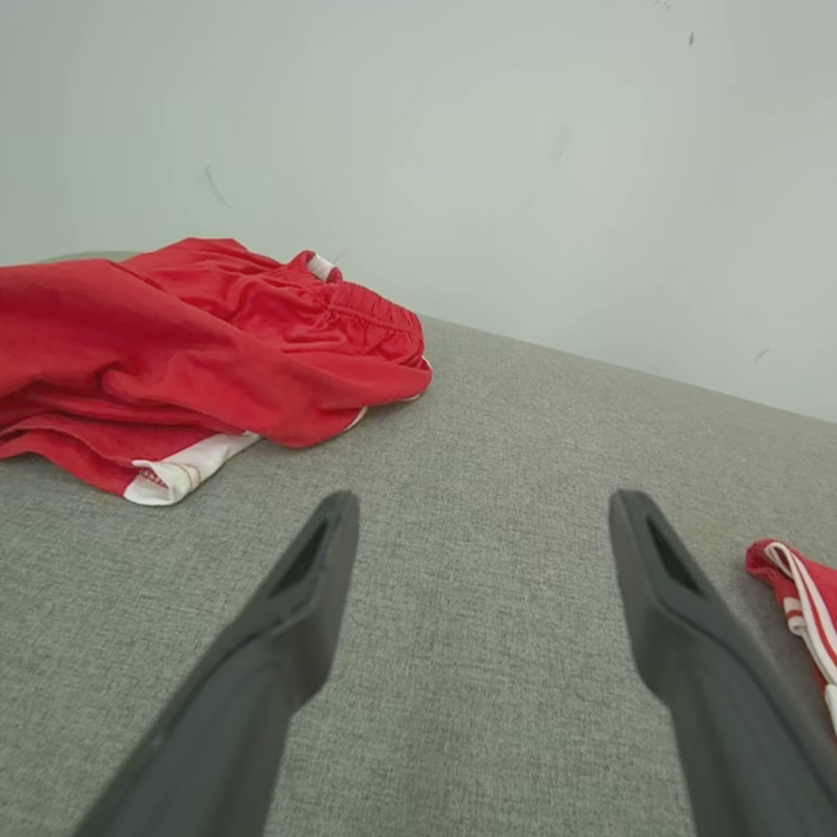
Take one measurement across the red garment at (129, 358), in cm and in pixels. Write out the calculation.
Actual size ≈ 9.3 cm
Edges: (123, 261), (140, 501)
Apparent size = √((140 - 123)² + (501 - 261)²) = 241 px
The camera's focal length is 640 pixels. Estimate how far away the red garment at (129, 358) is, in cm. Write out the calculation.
Distance from the camera = focal length × actual size / apparent size = 640 × 9.3 / 241 = 24.7 cm
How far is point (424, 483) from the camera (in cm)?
26.9
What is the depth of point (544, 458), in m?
0.307
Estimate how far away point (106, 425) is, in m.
0.245
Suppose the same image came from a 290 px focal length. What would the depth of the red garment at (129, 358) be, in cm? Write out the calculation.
Distance from the camera = focal length × actual size / apparent size = 290 × 9.3 / 241 = 11.2 cm
